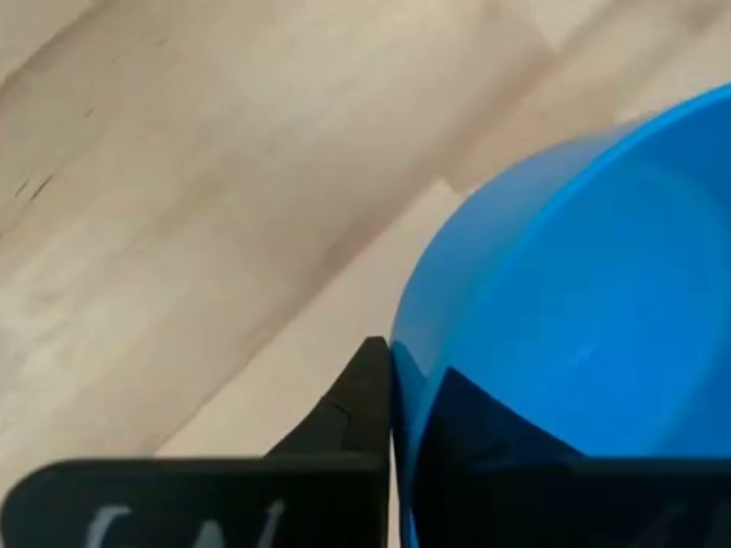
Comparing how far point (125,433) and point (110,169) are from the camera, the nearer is point (110,169).
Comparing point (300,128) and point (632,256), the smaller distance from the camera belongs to point (632,256).
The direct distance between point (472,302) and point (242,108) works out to 0.152 m.
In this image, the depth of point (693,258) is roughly 0.129 m.
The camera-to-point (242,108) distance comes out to 0.194 m.
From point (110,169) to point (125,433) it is 0.113 m.
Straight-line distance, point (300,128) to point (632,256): 0.135 m.
